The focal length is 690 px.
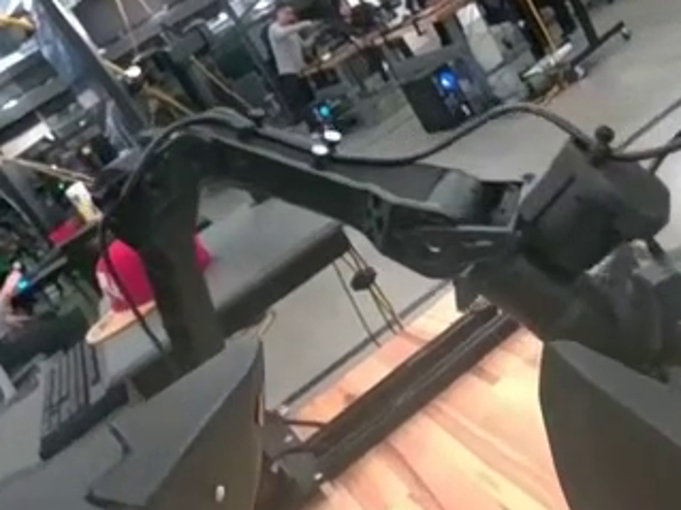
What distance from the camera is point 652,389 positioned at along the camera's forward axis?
0.281ft

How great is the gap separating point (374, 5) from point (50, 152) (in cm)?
260.3

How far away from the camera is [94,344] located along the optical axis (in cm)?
132.2

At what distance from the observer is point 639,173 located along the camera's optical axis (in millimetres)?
432

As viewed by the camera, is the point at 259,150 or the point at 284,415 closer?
the point at 259,150

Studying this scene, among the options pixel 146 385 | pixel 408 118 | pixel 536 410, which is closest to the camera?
pixel 536 410

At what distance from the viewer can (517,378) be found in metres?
0.718

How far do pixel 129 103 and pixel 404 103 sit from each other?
188.08 inches

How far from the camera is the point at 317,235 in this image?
1062mm

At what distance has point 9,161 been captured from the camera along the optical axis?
453.8 centimetres

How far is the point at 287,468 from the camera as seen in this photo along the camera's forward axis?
73.1cm

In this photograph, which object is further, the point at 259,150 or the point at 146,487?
the point at 259,150

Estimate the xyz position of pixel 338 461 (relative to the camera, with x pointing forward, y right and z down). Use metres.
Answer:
(0.744, -0.002, 0.222)

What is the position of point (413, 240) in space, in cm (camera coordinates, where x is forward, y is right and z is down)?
(46.1, 4.8, -1.0)

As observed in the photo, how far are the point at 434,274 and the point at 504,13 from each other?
4.921 metres

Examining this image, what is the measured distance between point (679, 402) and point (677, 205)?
2778 mm

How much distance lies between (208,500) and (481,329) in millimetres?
755

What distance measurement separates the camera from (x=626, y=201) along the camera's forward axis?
1.312 ft

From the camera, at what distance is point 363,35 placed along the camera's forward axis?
5293 mm

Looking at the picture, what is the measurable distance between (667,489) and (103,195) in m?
0.536

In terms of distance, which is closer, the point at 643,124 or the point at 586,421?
the point at 586,421

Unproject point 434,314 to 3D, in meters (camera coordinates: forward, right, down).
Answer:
(0.937, 0.128, 0.081)

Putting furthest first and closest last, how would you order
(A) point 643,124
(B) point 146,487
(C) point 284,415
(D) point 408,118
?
(D) point 408,118, (A) point 643,124, (C) point 284,415, (B) point 146,487
